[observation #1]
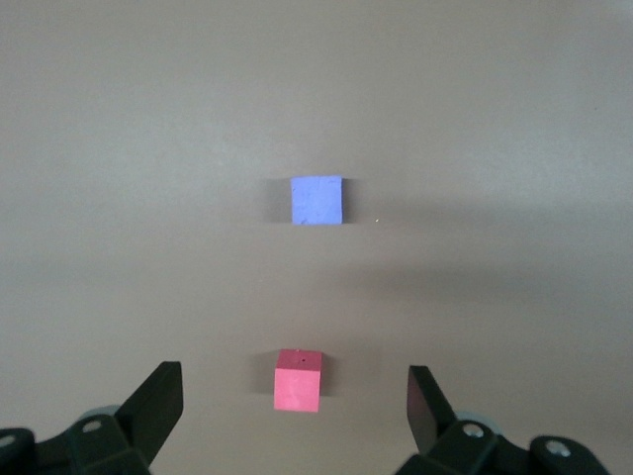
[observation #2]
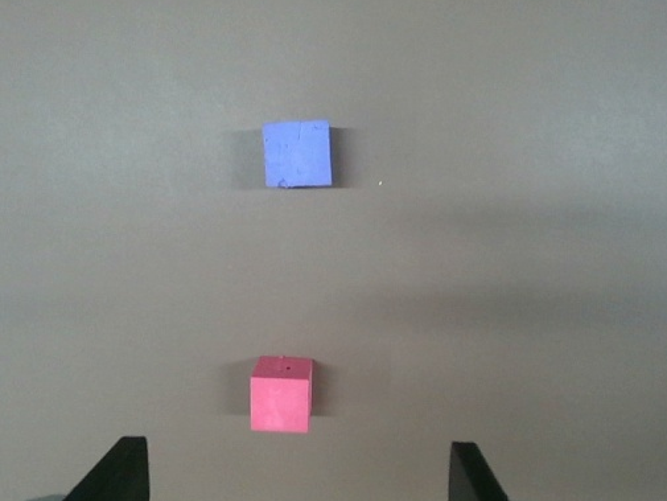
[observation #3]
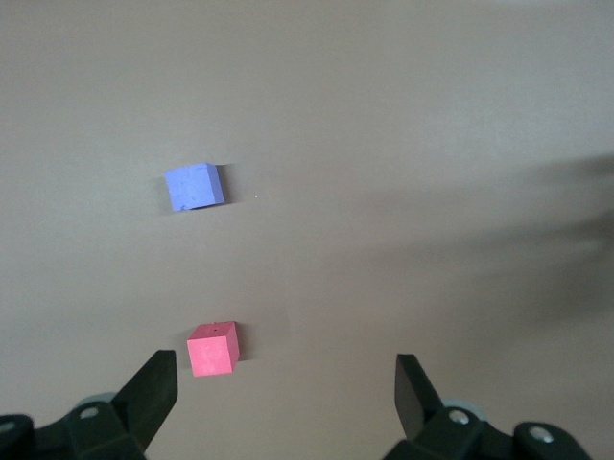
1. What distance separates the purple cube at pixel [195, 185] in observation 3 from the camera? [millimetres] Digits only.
523
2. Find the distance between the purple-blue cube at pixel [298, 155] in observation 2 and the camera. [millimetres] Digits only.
481
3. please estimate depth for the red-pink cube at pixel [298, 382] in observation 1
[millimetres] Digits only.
505
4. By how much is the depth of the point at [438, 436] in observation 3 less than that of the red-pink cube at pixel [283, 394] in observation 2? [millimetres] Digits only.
418
